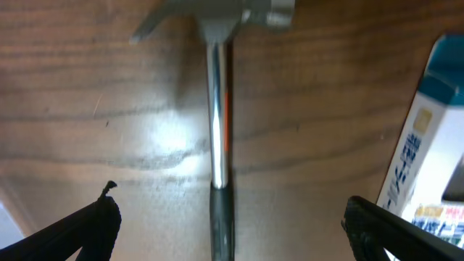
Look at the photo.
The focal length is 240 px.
<question>If you set aside whichever of the black handle at pixel (221, 199) and the hammer at pixel (221, 15) is farther from the camera, is the hammer at pixel (221, 15) what remains?</question>
<answer>Yes</answer>
<question>Pulled directly away from the camera, would the black handle at pixel (221, 199) lead the way ahead of the hammer at pixel (221, 15)?</question>
<answer>Yes</answer>
<question>If this photo were turned upside down, which would then appear higher in it: the black handle at pixel (221, 199) or the hammer at pixel (221, 15)?</question>
<answer>The black handle</answer>
